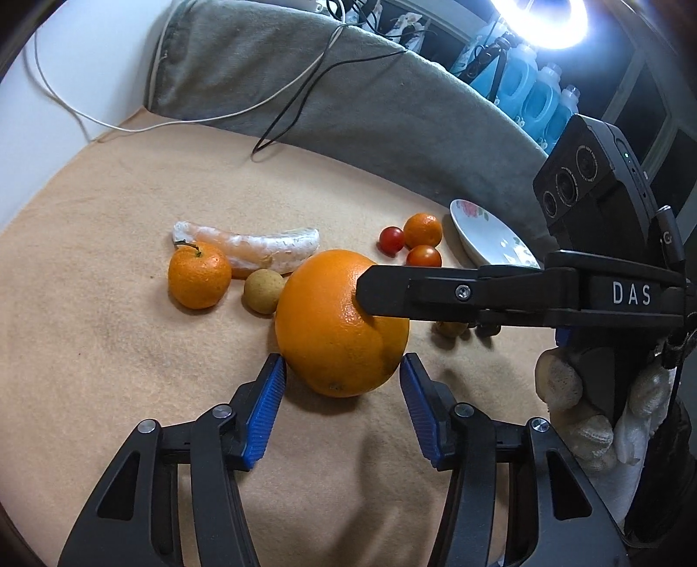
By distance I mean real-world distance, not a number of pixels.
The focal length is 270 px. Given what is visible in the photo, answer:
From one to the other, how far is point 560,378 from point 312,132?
36.5 centimetres

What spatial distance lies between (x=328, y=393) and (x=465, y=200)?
1.300ft

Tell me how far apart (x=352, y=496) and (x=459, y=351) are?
0.14 m

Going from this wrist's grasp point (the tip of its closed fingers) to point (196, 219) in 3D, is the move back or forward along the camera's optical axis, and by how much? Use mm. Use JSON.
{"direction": "forward", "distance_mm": 43}

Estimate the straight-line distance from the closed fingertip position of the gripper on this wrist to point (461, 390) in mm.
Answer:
101

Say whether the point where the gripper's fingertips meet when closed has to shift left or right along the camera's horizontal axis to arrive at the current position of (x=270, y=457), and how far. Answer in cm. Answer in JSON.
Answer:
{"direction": "left", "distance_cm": 3.2}

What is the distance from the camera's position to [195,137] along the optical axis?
0.824 feet

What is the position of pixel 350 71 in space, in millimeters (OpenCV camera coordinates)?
(8, -268, 249)

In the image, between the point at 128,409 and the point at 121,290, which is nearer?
the point at 128,409

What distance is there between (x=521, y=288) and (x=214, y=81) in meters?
0.39

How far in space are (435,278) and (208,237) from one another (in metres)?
0.13

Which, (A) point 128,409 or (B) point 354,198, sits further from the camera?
(B) point 354,198

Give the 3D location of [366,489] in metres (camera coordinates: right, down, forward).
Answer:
(0.011, 0.096, 0.103)

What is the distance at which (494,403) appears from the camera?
0.17 metres

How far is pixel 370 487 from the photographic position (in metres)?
0.10

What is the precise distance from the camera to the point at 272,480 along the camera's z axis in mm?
93

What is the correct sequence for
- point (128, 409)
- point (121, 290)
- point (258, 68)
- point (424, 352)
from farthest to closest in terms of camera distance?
point (258, 68)
point (424, 352)
point (121, 290)
point (128, 409)

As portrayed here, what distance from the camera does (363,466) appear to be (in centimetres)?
11.1

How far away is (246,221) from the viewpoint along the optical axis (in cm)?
19.5

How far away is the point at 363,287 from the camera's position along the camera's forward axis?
0.10 meters

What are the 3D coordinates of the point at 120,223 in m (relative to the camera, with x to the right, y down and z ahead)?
(-0.161, -0.048, 0.139)

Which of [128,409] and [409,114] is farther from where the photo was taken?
[409,114]

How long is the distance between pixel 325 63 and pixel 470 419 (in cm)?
36.4

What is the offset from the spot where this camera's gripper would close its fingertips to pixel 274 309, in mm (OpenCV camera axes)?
(-39, -24, 18)

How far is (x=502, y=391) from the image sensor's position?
0.18 meters

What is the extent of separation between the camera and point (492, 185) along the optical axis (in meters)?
0.36

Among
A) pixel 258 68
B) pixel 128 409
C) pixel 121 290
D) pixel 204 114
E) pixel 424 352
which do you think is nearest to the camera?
pixel 128 409
